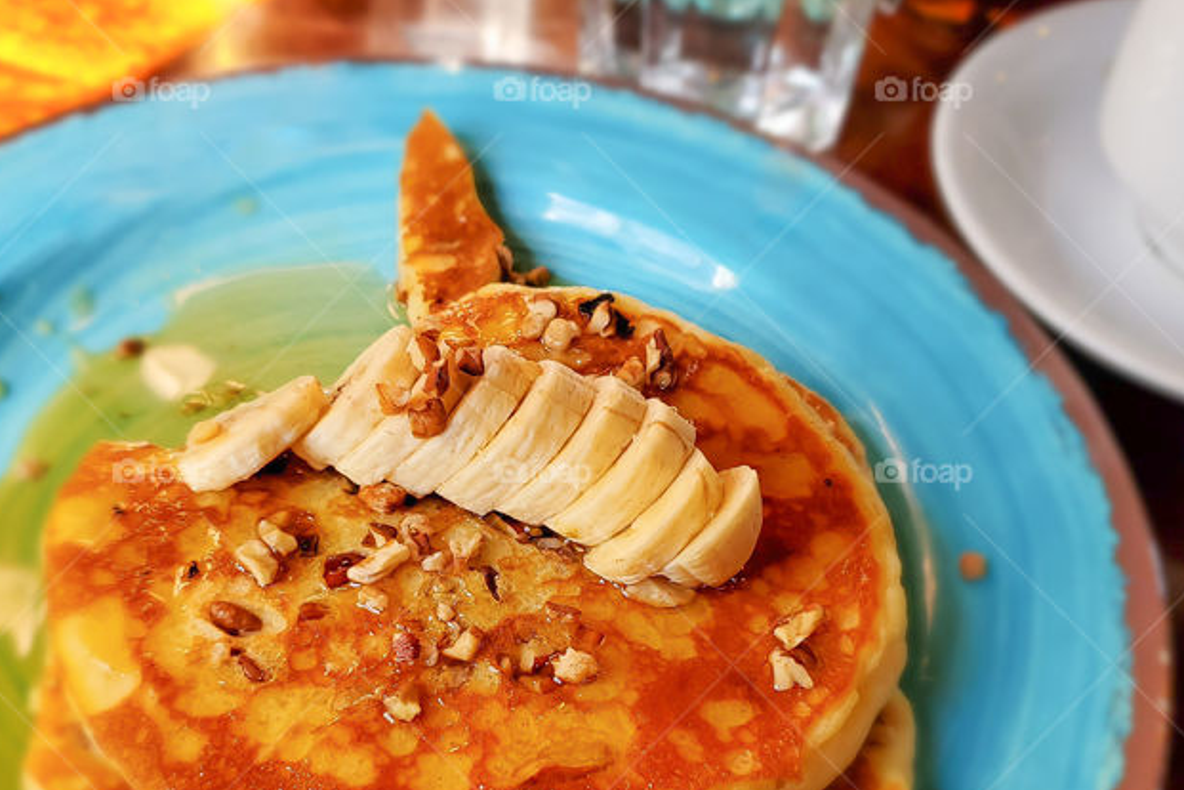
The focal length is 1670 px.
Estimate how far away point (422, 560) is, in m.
0.291
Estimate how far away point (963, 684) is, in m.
0.291
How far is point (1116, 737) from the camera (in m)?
0.274
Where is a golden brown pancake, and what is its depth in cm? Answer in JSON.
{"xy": [481, 731], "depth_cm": 27.6}
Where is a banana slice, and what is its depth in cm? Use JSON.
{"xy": [523, 439], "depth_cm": 28.1}
